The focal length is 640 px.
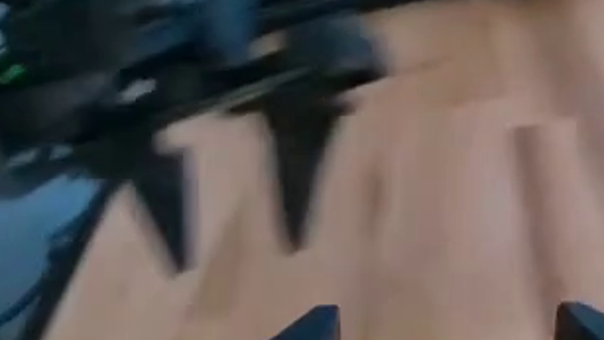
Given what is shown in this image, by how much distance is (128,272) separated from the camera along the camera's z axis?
458 millimetres

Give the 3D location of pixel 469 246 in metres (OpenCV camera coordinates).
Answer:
(0.099, 0.045, 0.365)

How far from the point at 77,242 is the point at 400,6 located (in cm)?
35.9

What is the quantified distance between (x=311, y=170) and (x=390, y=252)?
100 millimetres

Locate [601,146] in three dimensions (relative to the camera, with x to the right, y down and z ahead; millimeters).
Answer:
(192, -16, 388)

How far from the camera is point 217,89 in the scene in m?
0.320

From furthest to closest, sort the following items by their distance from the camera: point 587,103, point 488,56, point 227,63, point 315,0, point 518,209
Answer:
point 315,0
point 488,56
point 587,103
point 518,209
point 227,63

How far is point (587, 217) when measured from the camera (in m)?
0.350

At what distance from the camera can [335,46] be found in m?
0.280

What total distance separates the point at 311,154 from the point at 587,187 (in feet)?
0.577

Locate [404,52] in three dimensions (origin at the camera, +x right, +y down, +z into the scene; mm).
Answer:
(91, -102, 558)

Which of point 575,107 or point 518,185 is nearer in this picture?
point 518,185

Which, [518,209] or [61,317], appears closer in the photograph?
[518,209]

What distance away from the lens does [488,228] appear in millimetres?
371

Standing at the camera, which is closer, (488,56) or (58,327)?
(58,327)

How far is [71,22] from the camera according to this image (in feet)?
0.916

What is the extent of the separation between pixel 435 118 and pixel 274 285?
0.175m

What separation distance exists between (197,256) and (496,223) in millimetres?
203

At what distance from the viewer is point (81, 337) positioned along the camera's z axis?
42.4 centimetres

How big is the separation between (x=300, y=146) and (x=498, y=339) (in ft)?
0.460

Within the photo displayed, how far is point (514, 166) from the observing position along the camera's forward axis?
15.89 inches

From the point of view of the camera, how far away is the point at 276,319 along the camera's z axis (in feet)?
1.235

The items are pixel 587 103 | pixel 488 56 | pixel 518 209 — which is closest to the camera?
pixel 518 209
